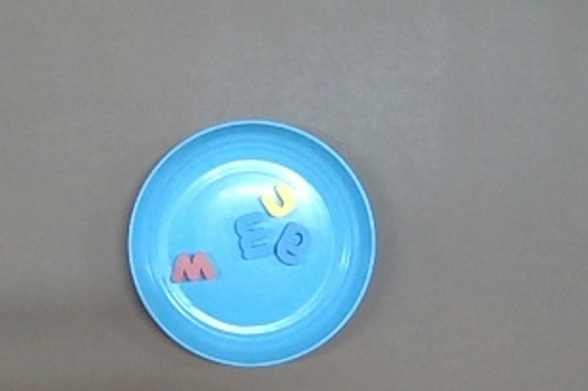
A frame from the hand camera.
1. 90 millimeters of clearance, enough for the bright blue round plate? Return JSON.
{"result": false}
